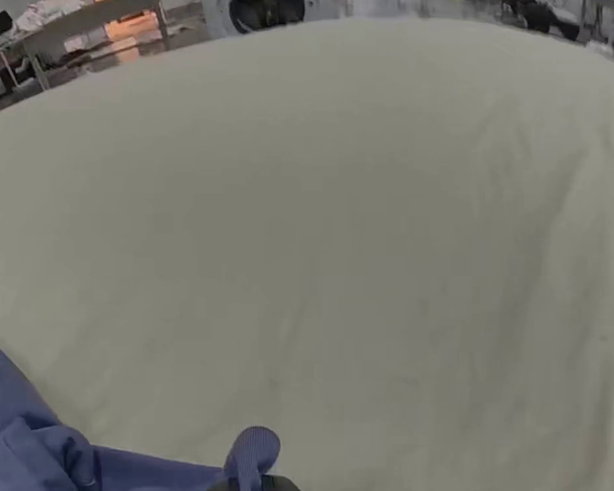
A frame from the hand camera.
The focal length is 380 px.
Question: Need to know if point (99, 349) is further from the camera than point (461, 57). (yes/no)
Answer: no

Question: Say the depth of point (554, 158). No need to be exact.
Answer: 271 mm

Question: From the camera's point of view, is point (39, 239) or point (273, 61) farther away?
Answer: point (273, 61)

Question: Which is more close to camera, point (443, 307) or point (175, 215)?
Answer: point (443, 307)

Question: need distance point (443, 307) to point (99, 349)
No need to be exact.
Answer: 177 mm

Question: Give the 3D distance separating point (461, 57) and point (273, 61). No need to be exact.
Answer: 259 mm

